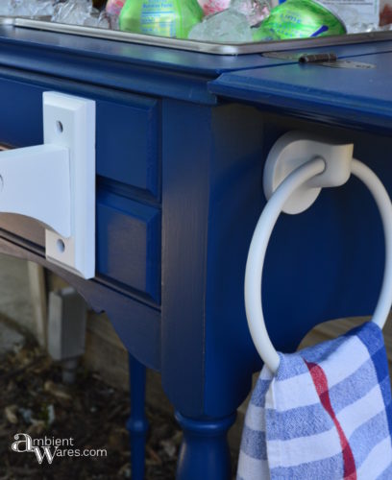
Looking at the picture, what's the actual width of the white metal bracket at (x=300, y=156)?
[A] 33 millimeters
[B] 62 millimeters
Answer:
[B] 62 millimeters
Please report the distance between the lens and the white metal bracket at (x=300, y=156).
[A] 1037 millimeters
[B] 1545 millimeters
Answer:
[A] 1037 millimeters
